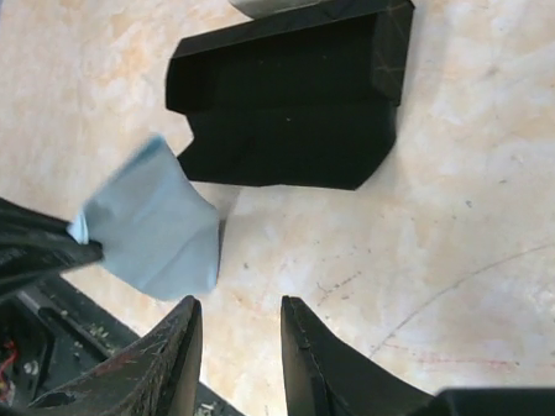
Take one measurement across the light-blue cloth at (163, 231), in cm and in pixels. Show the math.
Real span ~ 6.2 cm
Edge pixels: (117, 277), (200, 195)
Apparent span = sqrt((200 - 117)**2 + (277 - 195)**2) = 117 px
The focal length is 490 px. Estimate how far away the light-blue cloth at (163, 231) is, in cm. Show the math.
Depth = focal length * real span / apparent span = 490 * 6.2 / 117 = 26.0 cm
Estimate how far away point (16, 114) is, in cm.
57.6
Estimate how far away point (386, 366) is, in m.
0.24
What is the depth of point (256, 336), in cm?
29.6
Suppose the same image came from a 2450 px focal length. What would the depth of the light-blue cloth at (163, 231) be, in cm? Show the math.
Depth = focal length * real span / apparent span = 2450 * 6.2 / 117 = 129.8 cm
